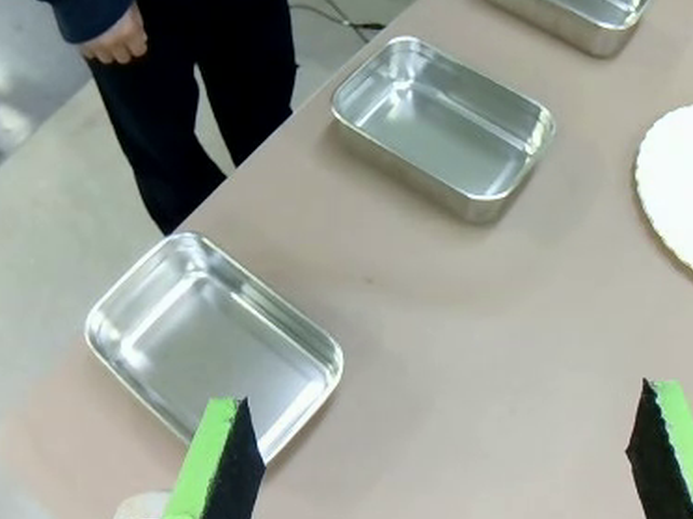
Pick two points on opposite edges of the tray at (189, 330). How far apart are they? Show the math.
Physical span ≈ 12.9 cm
Edges: (157, 416), (266, 286)
Span in the image = √((266 - 157)² + (416 - 286)²) = 170 px
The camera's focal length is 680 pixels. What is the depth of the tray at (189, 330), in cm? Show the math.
Distance = focal length × physical span / span in the image = 680 × 12.9 / 170 = 51.6 cm
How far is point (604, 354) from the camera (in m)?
0.54
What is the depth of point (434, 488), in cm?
48.6
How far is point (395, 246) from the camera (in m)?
0.59
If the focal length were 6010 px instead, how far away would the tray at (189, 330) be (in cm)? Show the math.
Distance = focal length × physical span / span in the image = 6010 × 12.9 / 170 = 456.1 cm
